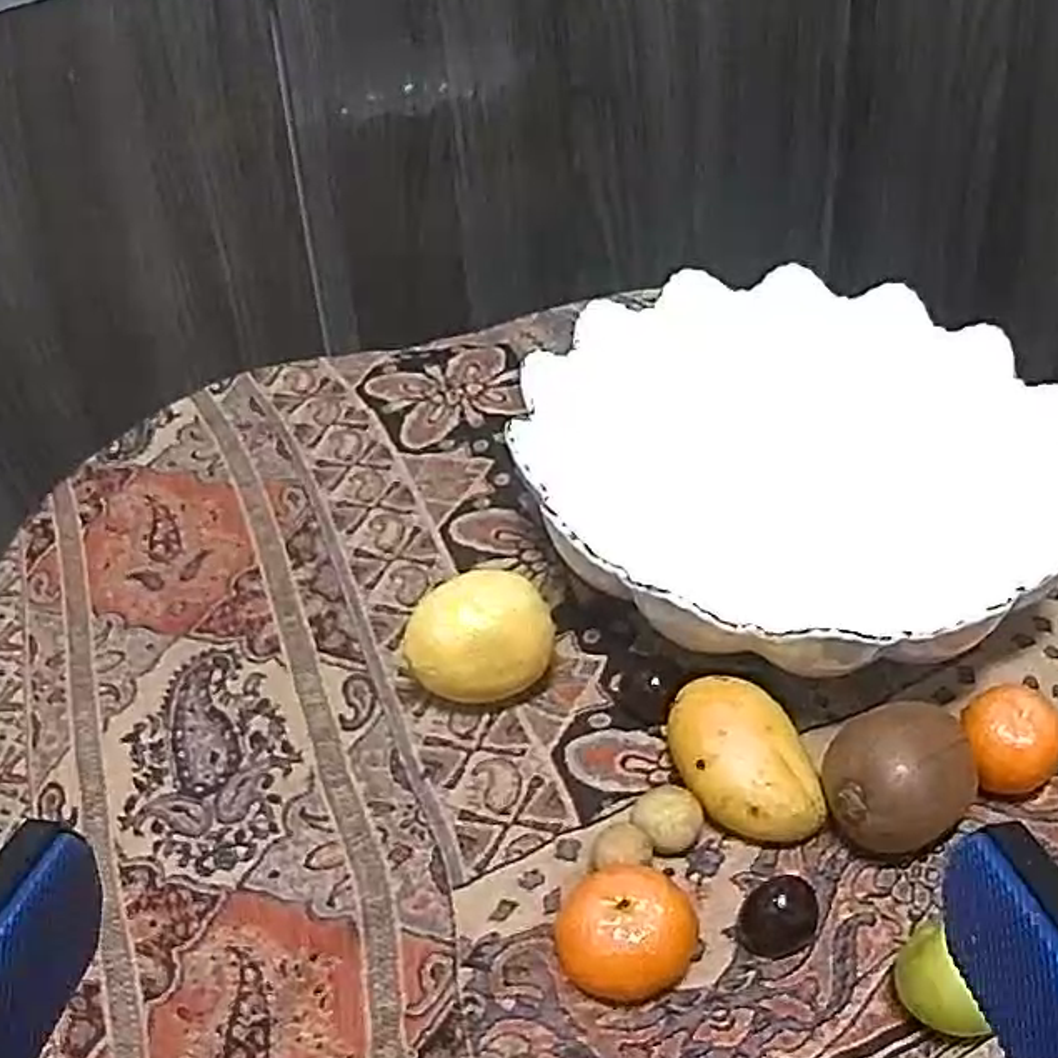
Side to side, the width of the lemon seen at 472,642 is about 6 cm.
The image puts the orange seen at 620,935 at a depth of 32 cm.
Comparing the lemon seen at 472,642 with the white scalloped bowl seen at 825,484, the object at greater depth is the white scalloped bowl.
